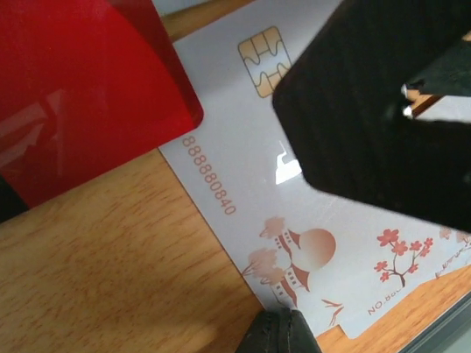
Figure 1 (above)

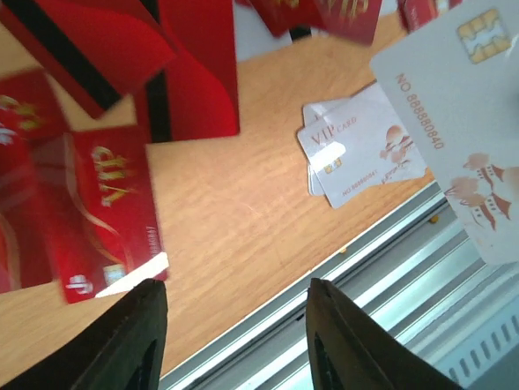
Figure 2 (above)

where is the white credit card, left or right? right
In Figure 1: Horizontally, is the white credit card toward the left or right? right
